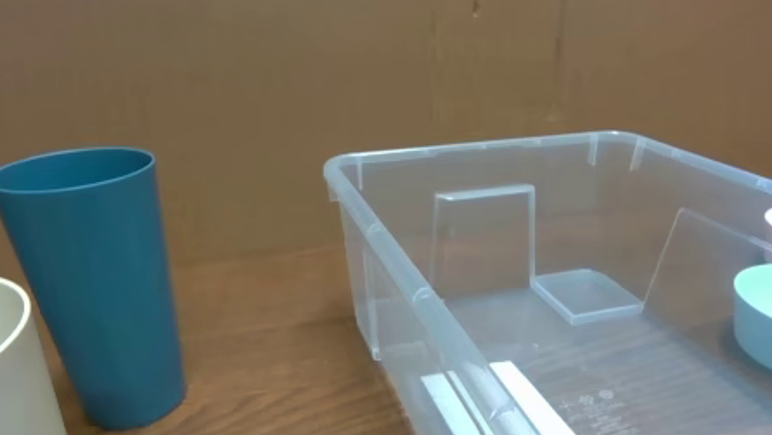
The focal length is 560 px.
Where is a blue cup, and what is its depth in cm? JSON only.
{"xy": [78, 201], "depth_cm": 29.1}
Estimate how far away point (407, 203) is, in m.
0.459
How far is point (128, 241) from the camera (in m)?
0.315
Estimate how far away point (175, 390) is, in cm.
38.4
